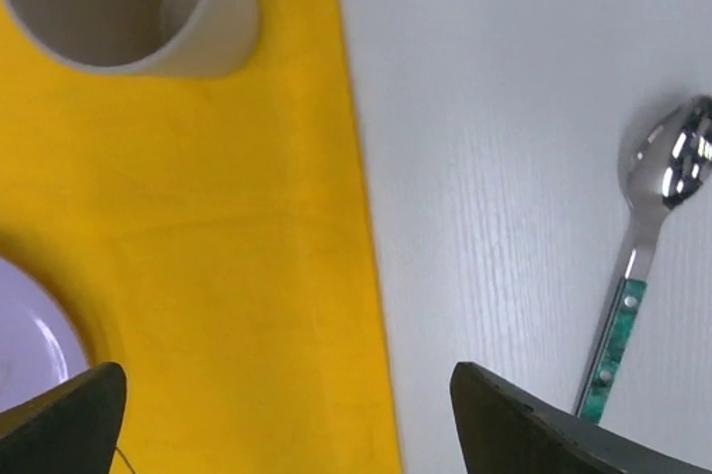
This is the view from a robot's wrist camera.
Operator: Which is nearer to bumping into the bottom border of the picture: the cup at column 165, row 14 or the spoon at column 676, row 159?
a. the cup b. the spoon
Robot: b
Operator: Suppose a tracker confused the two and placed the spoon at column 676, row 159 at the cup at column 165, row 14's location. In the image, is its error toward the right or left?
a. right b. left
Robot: b
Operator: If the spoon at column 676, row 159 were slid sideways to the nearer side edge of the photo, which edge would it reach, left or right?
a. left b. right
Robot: b
